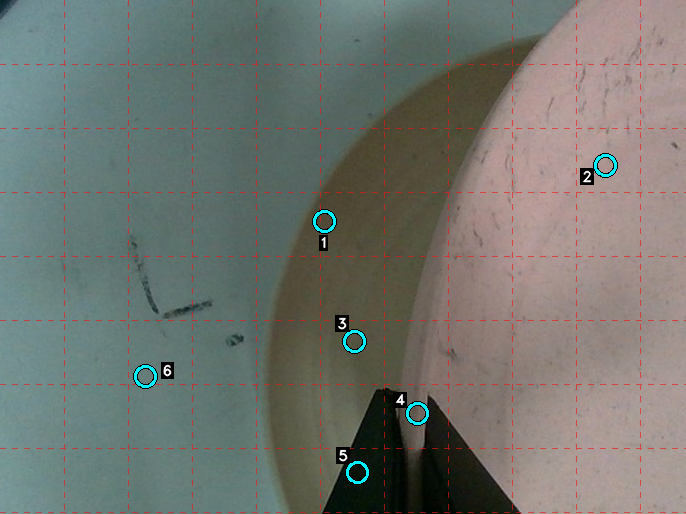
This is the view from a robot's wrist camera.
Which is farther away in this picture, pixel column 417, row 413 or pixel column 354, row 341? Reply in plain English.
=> Pixel column 354, row 341, it's more distant.
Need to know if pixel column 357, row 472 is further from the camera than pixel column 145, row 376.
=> No
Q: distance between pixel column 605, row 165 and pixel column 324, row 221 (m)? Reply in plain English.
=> I'd say 0.082 meters.
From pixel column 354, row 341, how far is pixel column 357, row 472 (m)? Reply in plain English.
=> My estimate is 0.096 meters.
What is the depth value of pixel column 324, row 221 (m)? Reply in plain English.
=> Pixel column 324, row 221 sits about 0.179 meters away.
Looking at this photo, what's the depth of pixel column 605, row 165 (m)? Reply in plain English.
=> Around 0.139 meters.
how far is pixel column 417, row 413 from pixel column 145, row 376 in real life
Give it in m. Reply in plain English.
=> approx 0.113 meters
